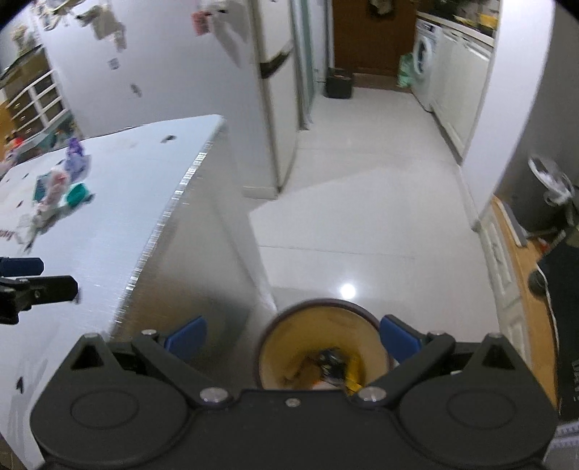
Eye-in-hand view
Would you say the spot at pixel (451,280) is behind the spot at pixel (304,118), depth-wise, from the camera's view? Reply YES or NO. NO
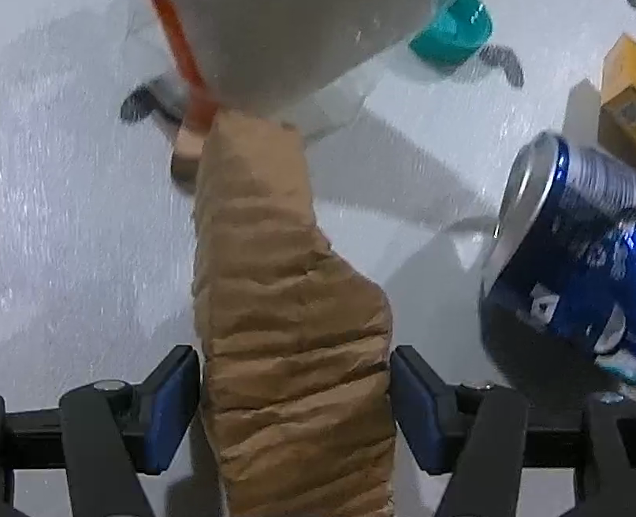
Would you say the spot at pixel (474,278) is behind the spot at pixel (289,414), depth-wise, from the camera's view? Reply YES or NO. YES
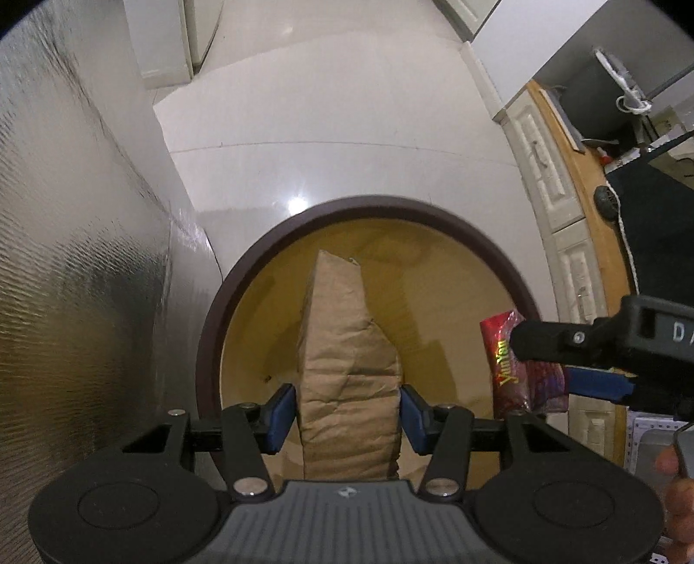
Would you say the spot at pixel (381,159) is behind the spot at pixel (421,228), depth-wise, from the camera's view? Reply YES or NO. YES
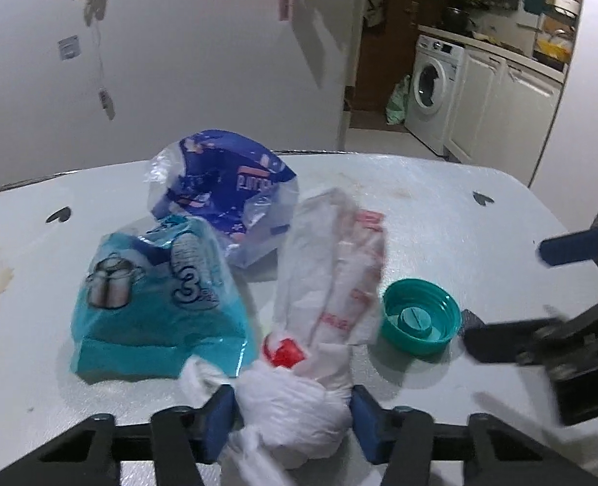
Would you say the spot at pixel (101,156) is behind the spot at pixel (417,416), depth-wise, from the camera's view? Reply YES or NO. YES
